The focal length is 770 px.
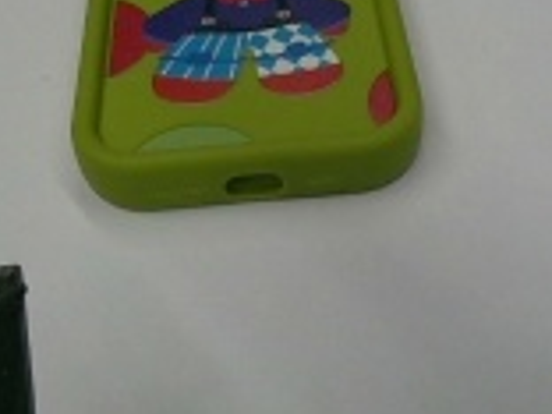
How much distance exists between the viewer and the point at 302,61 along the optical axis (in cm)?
17.5

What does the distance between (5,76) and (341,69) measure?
0.278ft

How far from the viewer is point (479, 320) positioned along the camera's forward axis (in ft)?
0.47

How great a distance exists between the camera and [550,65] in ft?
0.61

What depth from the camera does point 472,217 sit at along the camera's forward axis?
0.16m

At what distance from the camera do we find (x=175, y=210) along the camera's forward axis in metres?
0.17

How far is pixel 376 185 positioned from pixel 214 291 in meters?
0.04

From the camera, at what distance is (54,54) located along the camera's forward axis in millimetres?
200

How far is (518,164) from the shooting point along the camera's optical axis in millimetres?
167

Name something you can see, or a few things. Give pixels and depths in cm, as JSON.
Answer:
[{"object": "green clown-printed case", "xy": [242, 5], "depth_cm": 18.9}]

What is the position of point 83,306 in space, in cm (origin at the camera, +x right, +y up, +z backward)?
(-3.8, -2.0, -15.4)

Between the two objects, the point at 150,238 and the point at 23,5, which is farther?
the point at 23,5

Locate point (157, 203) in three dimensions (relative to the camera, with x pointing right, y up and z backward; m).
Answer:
(-0.025, 0.001, -0.164)

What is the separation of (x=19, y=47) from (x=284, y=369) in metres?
0.12

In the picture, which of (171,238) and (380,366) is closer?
(380,366)

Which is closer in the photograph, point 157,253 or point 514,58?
point 157,253

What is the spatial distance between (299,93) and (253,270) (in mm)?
41

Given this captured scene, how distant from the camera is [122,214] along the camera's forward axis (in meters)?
0.17
